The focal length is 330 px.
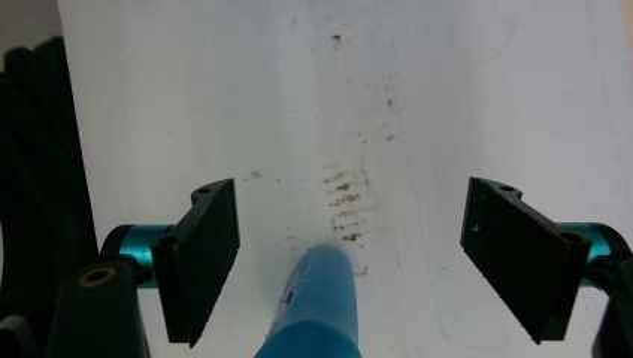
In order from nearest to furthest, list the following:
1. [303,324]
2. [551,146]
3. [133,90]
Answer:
[303,324]
[551,146]
[133,90]

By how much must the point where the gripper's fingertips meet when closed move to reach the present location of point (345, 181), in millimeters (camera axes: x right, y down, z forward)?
(18, -4, 180)

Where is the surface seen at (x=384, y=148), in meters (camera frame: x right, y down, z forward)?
(0.061, -0.027, 0.291)

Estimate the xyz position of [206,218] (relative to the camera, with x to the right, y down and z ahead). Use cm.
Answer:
(-2.7, 1.0, 8.0)

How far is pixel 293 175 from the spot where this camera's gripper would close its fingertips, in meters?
0.185

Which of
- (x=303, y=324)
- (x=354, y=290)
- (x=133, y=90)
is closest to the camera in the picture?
(x=303, y=324)

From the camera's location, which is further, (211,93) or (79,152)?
(79,152)

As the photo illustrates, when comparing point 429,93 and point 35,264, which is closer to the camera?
point 429,93

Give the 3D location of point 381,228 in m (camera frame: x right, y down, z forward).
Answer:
(0.058, 0.045, 0.290)

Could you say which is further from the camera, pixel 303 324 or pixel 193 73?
pixel 193 73

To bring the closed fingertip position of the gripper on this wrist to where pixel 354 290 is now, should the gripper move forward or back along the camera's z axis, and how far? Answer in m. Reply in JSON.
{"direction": "forward", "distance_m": 0.126}

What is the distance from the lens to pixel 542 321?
0.234 ft

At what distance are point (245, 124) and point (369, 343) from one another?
228mm

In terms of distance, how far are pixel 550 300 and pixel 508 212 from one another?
0.022 metres

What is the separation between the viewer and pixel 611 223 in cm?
27.9

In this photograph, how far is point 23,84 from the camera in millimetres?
332

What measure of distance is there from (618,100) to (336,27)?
0.833ft

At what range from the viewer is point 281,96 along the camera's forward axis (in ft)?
0.973

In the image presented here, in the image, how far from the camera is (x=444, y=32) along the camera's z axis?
0.289m

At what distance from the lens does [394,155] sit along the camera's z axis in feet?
0.951

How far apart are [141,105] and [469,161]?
12.06 inches

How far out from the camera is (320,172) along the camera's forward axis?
294 millimetres

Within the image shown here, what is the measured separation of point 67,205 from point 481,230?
1.216 ft

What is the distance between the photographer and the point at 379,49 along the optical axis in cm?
29.2

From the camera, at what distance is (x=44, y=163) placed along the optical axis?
12.60 inches

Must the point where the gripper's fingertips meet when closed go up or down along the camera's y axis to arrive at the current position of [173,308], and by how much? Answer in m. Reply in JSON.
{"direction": "down", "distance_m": 0.021}

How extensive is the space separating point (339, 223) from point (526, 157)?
17.4cm
